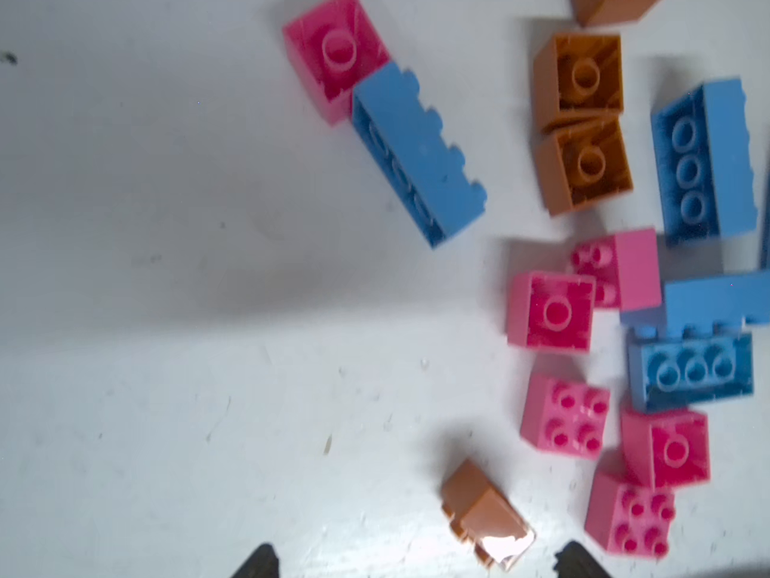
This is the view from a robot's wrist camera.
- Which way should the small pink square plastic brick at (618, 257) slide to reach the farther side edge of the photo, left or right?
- left
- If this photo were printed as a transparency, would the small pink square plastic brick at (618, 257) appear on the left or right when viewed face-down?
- left
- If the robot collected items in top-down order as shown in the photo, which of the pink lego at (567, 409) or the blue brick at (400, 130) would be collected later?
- the pink lego
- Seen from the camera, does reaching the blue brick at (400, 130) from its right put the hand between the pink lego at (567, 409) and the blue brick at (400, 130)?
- yes
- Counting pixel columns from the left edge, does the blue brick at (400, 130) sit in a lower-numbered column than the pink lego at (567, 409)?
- yes
